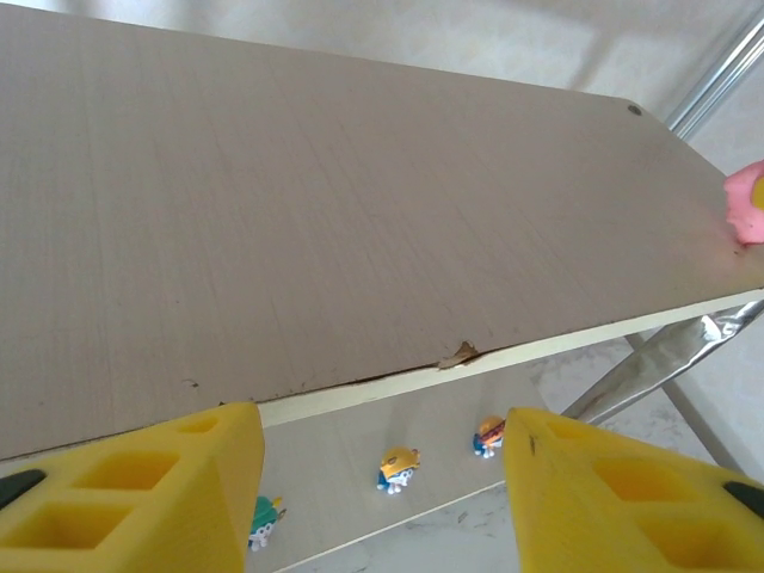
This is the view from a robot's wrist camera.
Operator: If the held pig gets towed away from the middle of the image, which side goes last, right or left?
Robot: Left.
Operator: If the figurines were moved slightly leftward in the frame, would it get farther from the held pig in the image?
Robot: Yes.
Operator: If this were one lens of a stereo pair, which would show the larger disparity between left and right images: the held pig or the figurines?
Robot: The held pig.
